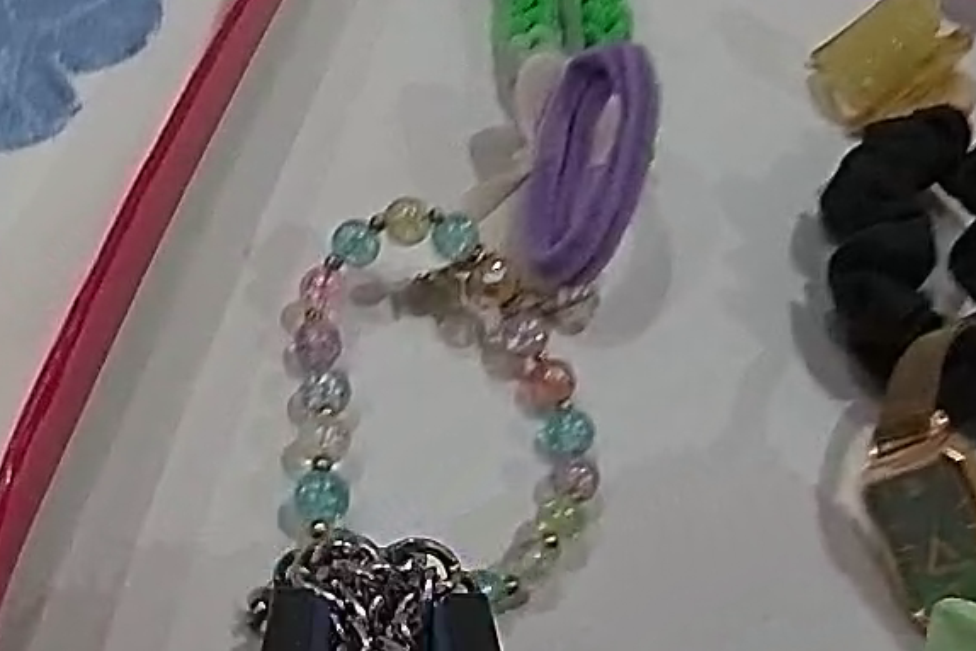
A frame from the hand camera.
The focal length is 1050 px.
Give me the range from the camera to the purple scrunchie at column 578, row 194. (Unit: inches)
7.2in
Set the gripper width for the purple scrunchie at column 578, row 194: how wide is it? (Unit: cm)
2.0cm
